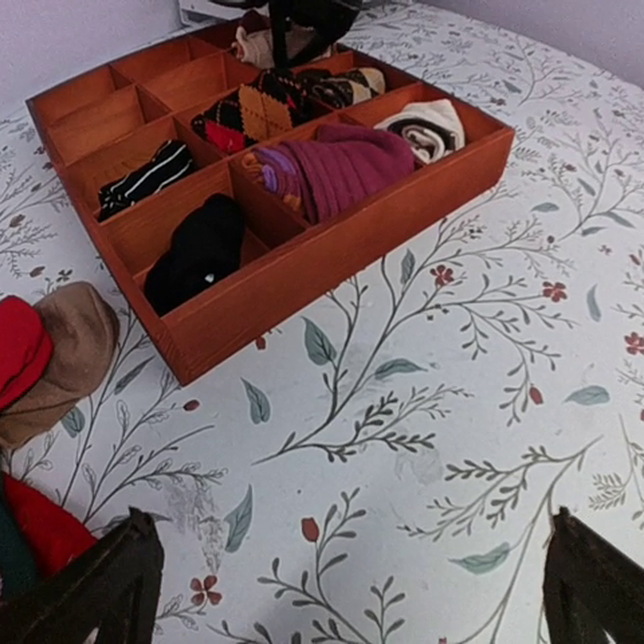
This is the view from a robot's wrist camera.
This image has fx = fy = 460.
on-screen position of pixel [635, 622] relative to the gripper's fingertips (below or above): Below
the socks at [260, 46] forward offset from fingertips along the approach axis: 34.4 centimeters
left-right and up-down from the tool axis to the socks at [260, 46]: Left: 7.7 centimeters, up: 14.9 centimeters
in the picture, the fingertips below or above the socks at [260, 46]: Below
